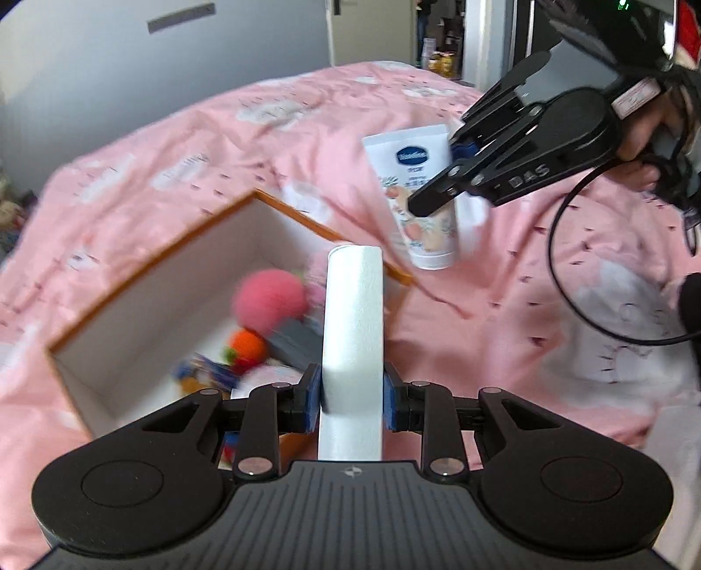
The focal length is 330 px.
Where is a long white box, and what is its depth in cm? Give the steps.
Location: (352, 333)
Edges: (322, 352), (383, 353)
Apparent size = √((383 - 322)² + (353 - 352)²) = 61 px
True size ≈ 2.6 cm
Distance = focal length × true size / apparent size = 330 × 2.6 / 61 = 14.1 cm
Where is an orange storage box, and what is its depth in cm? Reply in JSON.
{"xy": [145, 272], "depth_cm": 27.7}
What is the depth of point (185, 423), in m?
0.08
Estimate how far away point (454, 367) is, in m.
0.34
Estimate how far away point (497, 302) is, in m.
0.37
